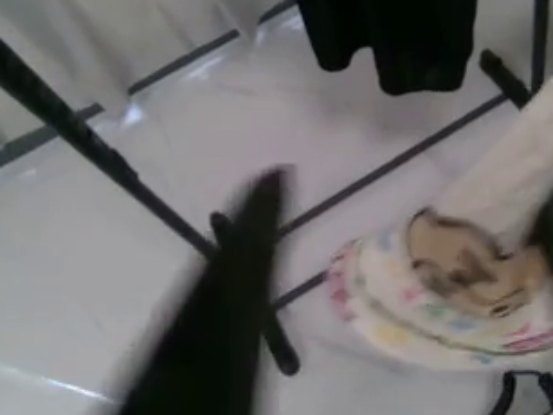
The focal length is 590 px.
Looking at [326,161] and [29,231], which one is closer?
[326,161]

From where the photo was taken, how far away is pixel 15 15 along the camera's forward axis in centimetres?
135.1

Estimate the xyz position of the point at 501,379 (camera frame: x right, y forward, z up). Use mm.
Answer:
(403, 995, -308)

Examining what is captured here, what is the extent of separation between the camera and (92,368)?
51.14 inches

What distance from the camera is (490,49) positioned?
132.0 cm

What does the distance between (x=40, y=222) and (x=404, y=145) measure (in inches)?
36.16

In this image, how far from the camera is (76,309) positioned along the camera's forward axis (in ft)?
4.543

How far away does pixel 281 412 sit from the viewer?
1.114 metres

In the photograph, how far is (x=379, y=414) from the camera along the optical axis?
41.26 inches

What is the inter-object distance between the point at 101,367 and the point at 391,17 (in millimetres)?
935

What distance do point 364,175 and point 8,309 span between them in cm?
88.1

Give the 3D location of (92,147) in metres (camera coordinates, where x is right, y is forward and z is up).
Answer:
(-0.232, 0.793, 0.078)

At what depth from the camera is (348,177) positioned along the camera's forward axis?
1303 millimetres

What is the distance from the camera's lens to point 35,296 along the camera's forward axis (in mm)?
1439

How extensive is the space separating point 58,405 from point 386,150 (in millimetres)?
880

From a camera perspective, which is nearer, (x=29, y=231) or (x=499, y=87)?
(x=499, y=87)

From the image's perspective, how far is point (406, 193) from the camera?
1.237m

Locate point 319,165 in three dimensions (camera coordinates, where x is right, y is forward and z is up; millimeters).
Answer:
(106, 1345, 97)

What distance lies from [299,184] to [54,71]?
2.163 feet

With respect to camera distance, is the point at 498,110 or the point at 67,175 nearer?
the point at 498,110

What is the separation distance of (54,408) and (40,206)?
1.711 ft
